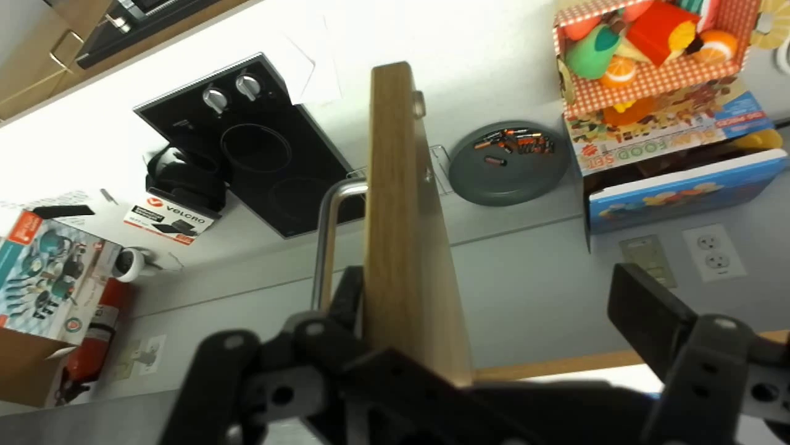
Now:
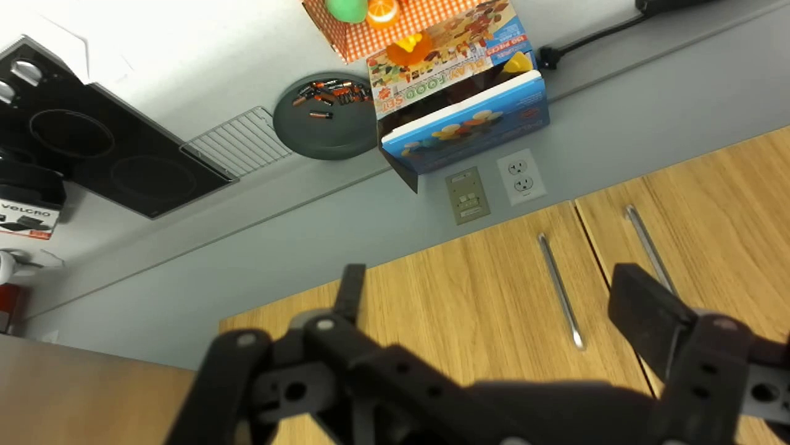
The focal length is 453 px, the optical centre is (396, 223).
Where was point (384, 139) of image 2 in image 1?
[592, 197]
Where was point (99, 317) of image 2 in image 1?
[211, 328]
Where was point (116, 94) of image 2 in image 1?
[315, 117]
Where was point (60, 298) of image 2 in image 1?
[171, 302]
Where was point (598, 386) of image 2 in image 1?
on the gripper
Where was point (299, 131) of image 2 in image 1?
[468, 173]
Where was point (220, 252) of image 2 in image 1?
hidden
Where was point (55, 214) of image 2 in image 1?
[209, 222]
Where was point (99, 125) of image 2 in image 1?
[284, 144]
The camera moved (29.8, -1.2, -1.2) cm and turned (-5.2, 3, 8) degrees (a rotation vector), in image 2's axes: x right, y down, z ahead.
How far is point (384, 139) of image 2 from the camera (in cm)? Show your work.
Match in image 1: (592, 197)
Lens distortion: small
With the camera's turn undone = (592, 197) rotated by (5.2, -3, -8) degrees = (558, 131)
Shift in x = 558 - 384 = 174 px
Pixels from centre = 558 - 396 = 162 px
Depth = (focal length * move right - pixels from centre * move ahead) / shift = (453 * 29.8 - 162 * (-1.2)) / 174 = (13499.4 - (-194.4)) / 174 = 13693.8 / 174 = 78.7 cm
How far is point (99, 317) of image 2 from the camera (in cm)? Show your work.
Match in image 1: (211, 328)
Lens distortion: small
With the camera's turn undone = (211, 328) rotated by (5.2, -3, -8) degrees = (200, 314)
Shift in x = 200 - 99 = 101 px
Pixels from centre = 200 - 396 = -196 px
Depth = (focal length * move right - pixels from centre * move ahead) / shift = (453 * 29.8 - (-196) * (-1.2)) / 101 = (13499.4 - 235.2) / 101 = 13264.2 / 101 = 131.3 cm
